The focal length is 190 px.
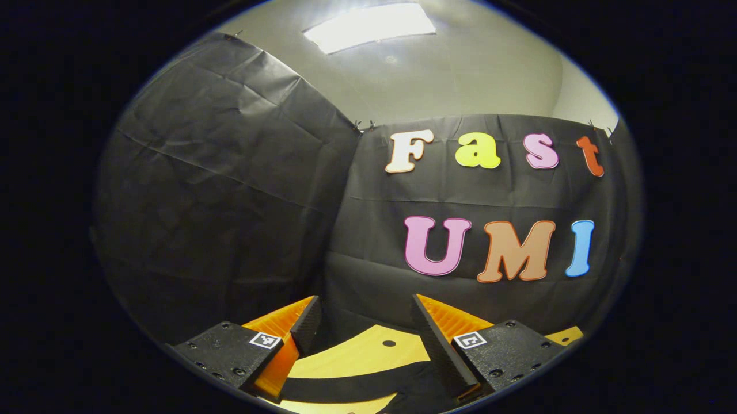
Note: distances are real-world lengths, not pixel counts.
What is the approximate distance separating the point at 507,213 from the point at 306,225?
92.0 cm

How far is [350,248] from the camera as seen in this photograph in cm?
94.4

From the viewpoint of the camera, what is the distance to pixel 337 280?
35.40 inches

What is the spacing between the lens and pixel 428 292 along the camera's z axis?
2.249 feet

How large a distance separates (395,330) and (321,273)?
53.5cm

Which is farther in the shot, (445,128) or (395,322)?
(445,128)

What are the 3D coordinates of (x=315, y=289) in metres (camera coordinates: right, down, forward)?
(-0.279, 0.483, 0.846)

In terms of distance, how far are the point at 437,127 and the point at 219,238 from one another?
1.265m

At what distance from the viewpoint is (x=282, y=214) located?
2.237 feet

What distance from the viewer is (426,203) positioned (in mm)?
844

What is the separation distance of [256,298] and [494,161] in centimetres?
127.0

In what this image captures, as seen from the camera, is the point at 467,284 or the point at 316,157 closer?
the point at 467,284

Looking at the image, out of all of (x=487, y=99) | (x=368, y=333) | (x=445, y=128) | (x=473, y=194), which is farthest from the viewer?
(x=487, y=99)

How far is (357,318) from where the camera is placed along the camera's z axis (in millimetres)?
773

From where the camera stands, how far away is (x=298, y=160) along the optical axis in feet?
2.485

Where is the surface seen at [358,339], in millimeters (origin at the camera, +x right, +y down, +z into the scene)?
(-37, 595, 551)

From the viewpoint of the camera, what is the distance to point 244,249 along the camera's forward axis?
0.509 metres
